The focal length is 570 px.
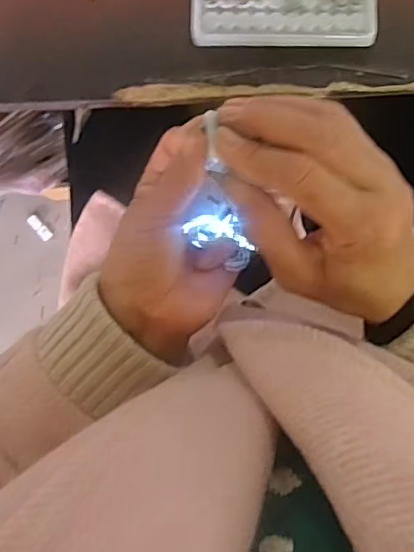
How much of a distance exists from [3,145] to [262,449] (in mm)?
731

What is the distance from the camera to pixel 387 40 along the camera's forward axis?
39.5 centimetres

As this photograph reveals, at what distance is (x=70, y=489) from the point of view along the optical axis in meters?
0.240

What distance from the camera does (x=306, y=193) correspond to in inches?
9.67

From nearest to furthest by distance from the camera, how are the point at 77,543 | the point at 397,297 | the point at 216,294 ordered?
the point at 77,543, the point at 397,297, the point at 216,294

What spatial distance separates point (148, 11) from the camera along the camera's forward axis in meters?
0.413

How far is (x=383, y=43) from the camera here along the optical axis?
1.293 feet

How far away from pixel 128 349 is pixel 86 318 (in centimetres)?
2.8

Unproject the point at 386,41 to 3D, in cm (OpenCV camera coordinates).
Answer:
(13.2, -17.3, 39.5)

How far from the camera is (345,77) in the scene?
1.301ft

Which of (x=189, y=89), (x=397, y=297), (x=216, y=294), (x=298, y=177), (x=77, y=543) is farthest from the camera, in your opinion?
(x=189, y=89)

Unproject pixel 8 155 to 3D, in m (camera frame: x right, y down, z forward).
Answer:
(-0.297, -0.184, 0.860)

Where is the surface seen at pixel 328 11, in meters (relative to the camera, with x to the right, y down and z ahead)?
(0.087, -0.190, 0.385)

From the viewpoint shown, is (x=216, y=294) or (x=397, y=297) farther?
(x=216, y=294)

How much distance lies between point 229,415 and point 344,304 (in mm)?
78

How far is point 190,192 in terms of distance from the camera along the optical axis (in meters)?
0.284

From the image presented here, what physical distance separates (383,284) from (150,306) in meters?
0.119

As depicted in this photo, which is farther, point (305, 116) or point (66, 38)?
point (66, 38)

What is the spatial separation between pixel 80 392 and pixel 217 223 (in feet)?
0.379

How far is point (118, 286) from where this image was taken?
0.312m

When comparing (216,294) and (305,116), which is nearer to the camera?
(305,116)

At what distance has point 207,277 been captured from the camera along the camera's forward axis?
0.314 m

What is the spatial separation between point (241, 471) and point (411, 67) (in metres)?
0.309
